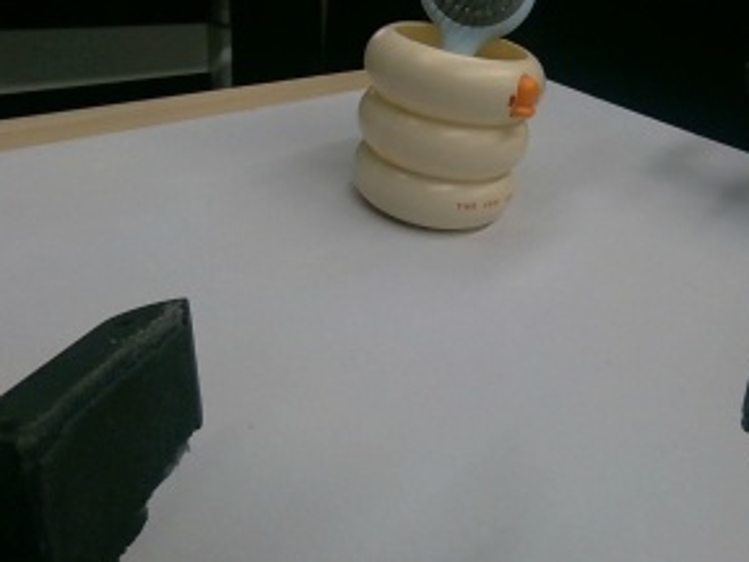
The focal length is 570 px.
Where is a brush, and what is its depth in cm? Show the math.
Pixel: (477, 3)
Endpoints: (427, 13), (526, 13)
Span in the image = 526 - 427 = 99 px
Actual span ≈ 5.3 cm
Distance from the camera = focal length * actual span / span in the image = 570 * 5.3 / 99 = 30.5 cm
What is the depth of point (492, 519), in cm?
18.6
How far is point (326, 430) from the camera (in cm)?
20.2
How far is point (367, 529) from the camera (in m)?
0.174
